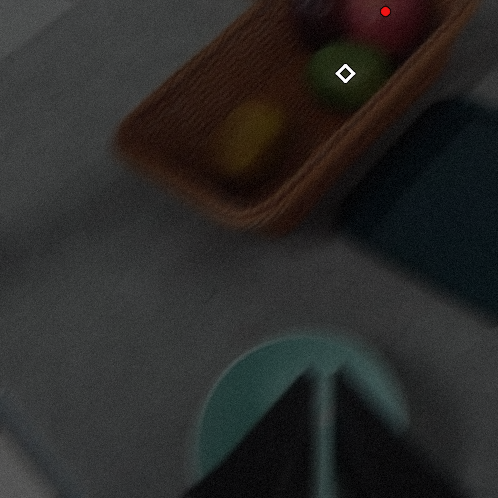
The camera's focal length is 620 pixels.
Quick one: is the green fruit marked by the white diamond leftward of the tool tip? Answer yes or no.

No

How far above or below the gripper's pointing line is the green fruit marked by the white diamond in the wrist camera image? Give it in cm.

Up by 1.8 cm

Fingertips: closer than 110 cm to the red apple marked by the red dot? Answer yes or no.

Yes

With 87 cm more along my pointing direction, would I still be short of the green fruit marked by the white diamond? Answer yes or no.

No

